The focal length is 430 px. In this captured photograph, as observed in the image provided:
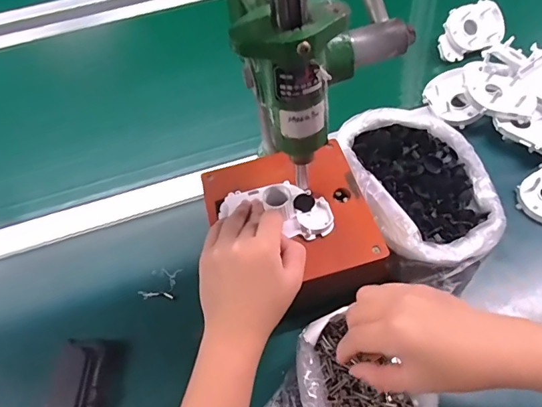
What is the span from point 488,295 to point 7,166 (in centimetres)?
63.7

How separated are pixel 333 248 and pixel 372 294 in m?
0.073

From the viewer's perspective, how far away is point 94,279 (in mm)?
494

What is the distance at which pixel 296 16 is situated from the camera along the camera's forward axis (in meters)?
0.250

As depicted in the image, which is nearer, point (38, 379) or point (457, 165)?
point (38, 379)

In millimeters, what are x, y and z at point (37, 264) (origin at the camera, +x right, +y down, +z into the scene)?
(-271, 71, 522)

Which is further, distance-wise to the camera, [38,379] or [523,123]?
[523,123]

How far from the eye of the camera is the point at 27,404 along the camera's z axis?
16.24 inches

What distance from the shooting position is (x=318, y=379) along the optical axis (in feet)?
1.118

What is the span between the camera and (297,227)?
0.398 meters

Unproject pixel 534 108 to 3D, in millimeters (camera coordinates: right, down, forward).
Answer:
(321, -115, 508)

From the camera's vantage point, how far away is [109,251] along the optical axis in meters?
0.517

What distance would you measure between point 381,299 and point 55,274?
38.2 cm

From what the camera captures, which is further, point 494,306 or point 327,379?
point 494,306

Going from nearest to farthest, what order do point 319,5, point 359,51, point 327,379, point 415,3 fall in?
point 319,5 → point 359,51 → point 327,379 → point 415,3

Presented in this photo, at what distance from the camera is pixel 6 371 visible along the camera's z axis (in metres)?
0.434

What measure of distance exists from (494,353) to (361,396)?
4.55 inches

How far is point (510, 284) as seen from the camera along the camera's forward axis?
0.422m

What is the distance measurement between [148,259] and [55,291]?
0.109 meters

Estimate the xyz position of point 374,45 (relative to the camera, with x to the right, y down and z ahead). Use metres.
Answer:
(0.075, -0.114, 0.309)

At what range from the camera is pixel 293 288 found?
34.9cm

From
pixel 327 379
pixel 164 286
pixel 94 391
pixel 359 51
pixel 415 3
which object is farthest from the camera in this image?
pixel 415 3

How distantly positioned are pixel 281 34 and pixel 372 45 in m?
0.089
